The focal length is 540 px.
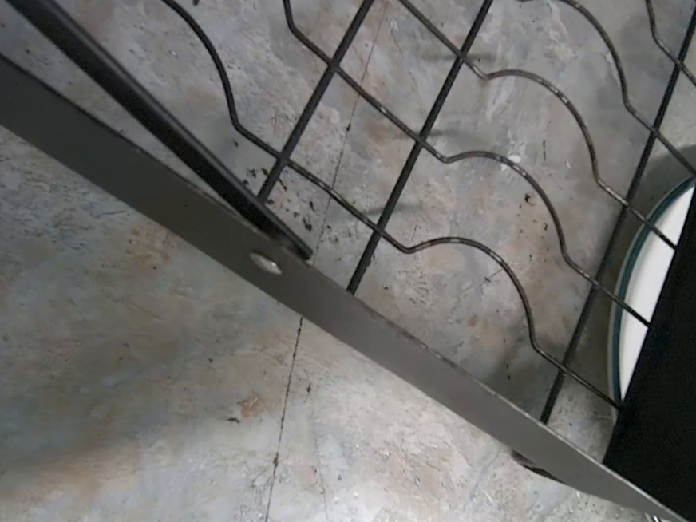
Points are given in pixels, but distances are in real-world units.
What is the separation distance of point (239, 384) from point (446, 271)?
8.6 centimetres

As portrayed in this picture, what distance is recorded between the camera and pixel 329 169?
7.62 inches

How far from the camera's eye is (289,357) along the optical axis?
18.6 centimetres

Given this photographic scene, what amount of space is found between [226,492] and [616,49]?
240mm

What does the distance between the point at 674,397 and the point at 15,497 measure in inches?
8.61

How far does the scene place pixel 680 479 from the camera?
0.170 metres

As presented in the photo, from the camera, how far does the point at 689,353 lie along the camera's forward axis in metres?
0.193

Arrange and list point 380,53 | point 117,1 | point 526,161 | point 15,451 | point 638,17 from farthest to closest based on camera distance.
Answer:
point 638,17 → point 526,161 → point 380,53 → point 117,1 → point 15,451

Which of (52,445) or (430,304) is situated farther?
(430,304)

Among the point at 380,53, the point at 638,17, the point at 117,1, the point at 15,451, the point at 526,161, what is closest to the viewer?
the point at 15,451

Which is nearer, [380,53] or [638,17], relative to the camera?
[380,53]

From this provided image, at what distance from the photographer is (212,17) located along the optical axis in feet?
0.605

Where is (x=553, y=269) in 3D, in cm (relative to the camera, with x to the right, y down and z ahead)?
(8.8, 0.4, 22.4)

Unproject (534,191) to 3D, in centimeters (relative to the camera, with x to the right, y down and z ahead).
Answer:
(7.8, -2.6, 22.2)

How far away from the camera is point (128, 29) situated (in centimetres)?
17.7

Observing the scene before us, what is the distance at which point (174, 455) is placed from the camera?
0.557ft

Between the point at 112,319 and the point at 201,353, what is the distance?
0.091ft

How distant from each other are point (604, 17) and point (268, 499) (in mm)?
238

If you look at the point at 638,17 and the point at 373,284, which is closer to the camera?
the point at 373,284

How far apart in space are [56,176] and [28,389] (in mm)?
58

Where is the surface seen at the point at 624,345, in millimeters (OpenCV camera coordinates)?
(119, 34, 222)

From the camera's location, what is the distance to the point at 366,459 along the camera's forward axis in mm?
191

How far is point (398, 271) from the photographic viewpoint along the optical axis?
0.200 metres
